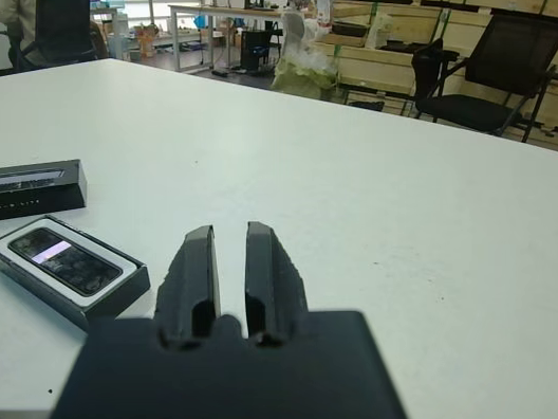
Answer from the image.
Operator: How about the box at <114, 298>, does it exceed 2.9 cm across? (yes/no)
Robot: Yes
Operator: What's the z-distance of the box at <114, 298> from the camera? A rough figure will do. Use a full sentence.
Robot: The depth of the box at <114, 298> is 19 cm.
